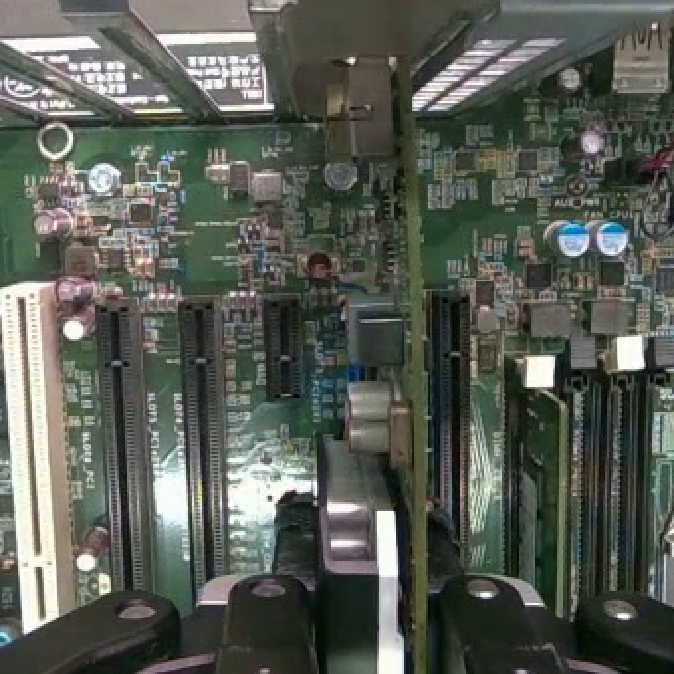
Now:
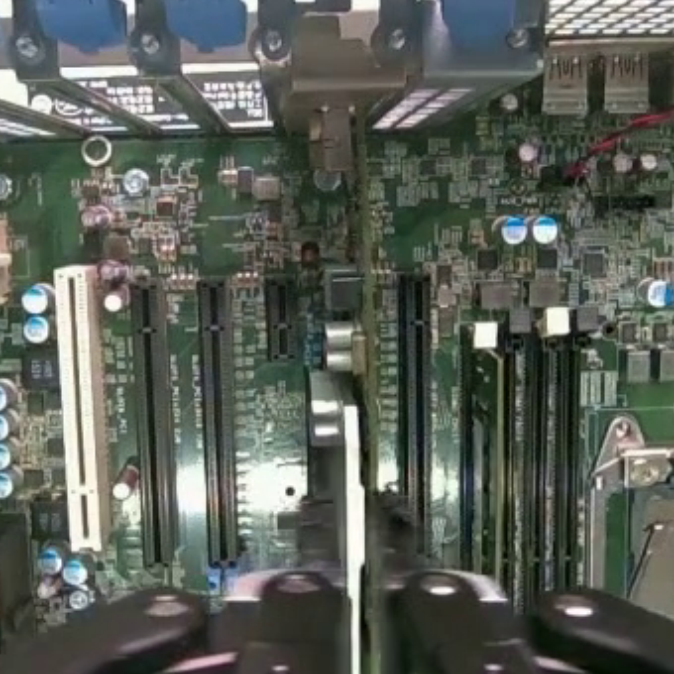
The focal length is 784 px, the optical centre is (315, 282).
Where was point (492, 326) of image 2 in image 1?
[549, 359]
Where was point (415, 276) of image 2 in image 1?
[450, 296]
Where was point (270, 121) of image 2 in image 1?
[270, 104]
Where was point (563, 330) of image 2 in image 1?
[637, 364]
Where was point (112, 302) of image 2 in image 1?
[73, 328]
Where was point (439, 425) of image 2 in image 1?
[477, 478]
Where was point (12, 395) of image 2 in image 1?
out of view
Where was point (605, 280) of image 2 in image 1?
out of view
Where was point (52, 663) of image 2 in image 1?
on the gripper
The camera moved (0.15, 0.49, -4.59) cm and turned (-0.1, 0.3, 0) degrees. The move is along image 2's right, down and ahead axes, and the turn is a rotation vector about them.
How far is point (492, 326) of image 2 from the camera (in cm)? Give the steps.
Match in image 1: (549, 359)
Lens distortion: small
With the camera's turn undone = (549, 359) rotated by (0.1, -0.3, 0) degrees = (544, 358)
Shift in x = 544 - 492 = 52 px
Pixels from centre = 544 - 315 = 229 px
Depth = (focal length * move right - pixels from centre * move ahead) / shift = (784 * 0.15 - 229 * (-4.59)) / 52 = (117.6 - (-1051.11)) / 52 = 1168.71 / 52 = 22.5 cm
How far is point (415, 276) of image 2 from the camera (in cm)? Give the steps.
Match in image 1: (450, 296)
Lens distortion: small
With the camera's turn undone = (450, 296) rotated by (0.1, -0.3, 0) degrees = (446, 295)
Shift in x = 446 - 415 = 31 px
Pixels from centre = 446 - 315 = 131 px
Depth = (focal length * move right - pixels from centre * move ahead) / shift = (784 * 0.15 - 131 * (-4.59)) / 31 = (117.6 - (-601.29)) / 31 = 718.89 / 31 = 23.2 cm
